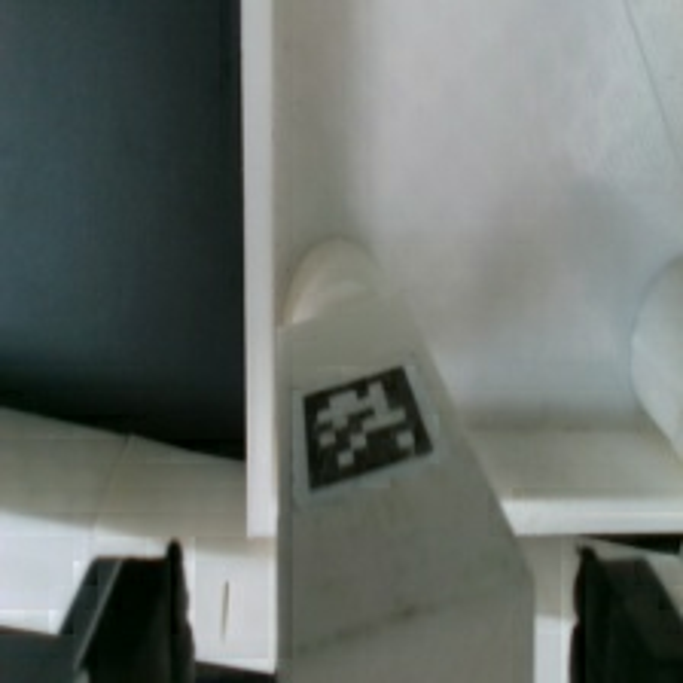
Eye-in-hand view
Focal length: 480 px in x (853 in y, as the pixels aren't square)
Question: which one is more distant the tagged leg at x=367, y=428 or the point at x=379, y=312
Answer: Farther: the point at x=379, y=312

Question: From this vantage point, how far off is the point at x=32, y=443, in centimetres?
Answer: Close to 13.9 centimetres.

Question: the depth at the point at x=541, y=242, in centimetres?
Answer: 15.2 centimetres.

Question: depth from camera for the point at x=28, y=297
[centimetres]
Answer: It's 14.2 centimetres away.

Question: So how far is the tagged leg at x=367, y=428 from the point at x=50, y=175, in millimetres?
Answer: The distance is about 106 millimetres.

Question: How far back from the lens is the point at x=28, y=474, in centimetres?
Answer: Maybe 13.2 centimetres.

